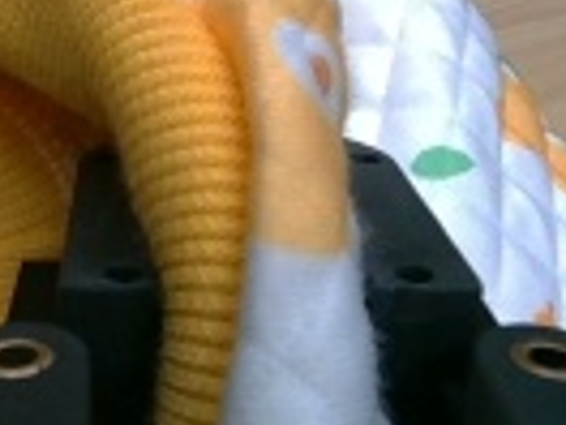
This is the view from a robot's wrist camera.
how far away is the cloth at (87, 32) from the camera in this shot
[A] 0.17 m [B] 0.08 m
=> B
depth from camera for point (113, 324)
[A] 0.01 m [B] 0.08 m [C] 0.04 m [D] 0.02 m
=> B
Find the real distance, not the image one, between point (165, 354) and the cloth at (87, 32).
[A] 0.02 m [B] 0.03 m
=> B
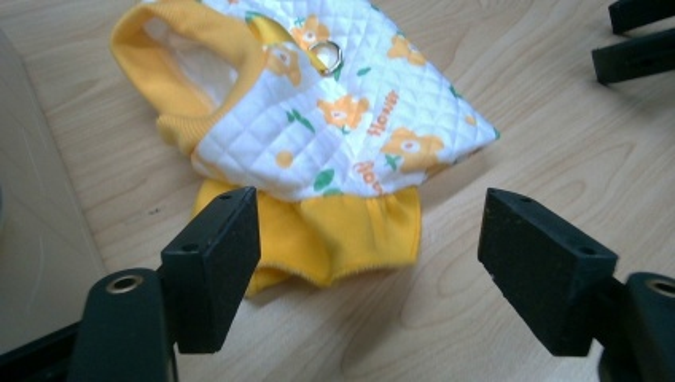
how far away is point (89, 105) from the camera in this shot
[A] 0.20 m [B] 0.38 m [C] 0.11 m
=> A
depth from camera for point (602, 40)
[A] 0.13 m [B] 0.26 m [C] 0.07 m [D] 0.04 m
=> B
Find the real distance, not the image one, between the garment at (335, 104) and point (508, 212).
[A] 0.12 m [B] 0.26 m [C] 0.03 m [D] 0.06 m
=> A
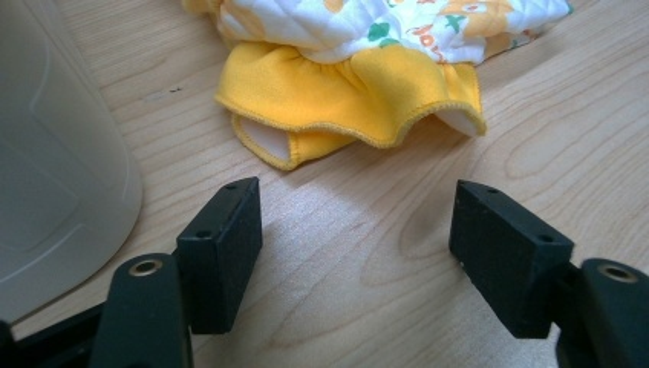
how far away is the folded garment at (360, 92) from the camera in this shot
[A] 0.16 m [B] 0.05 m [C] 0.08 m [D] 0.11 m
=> D
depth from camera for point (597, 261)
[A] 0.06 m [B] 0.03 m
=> A
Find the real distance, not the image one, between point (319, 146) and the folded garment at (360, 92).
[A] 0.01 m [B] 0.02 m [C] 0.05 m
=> B
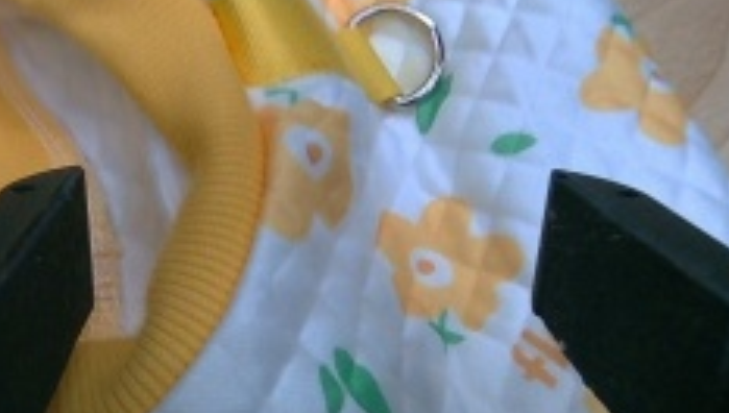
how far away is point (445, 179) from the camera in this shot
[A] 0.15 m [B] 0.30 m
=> A
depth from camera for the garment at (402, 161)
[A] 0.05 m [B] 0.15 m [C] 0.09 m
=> B
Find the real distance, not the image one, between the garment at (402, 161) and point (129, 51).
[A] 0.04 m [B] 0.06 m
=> B
